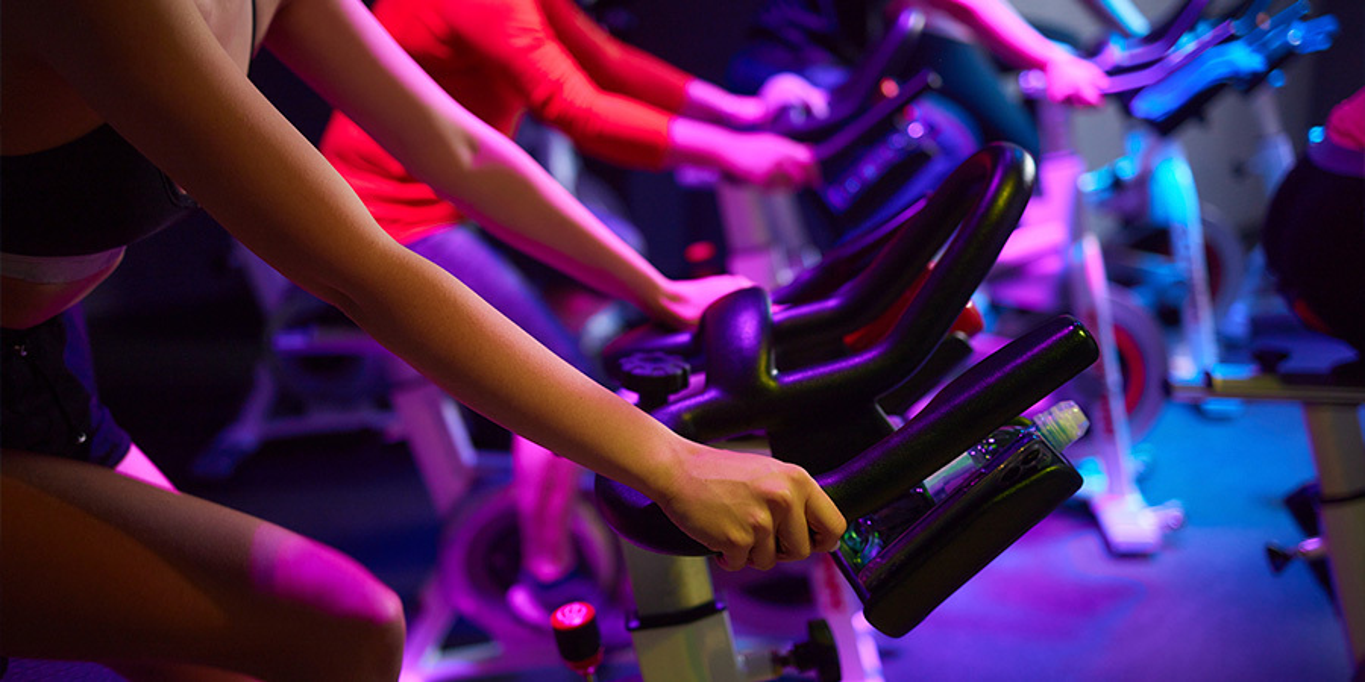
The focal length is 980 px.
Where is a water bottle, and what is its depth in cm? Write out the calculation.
Location: (959, 476)
Edge pixels: (840, 549), (1077, 406)
Size in the image = √((1077 − 840)² + (549 − 406)²) = 277 px
True size ≈ 19.0 cm
Depth = focal length × true size ÷ size in the image = 980 × 19.0 ÷ 277 = 67.2 cm
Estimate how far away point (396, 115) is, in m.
0.95
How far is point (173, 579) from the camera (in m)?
0.69
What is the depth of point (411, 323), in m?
0.60
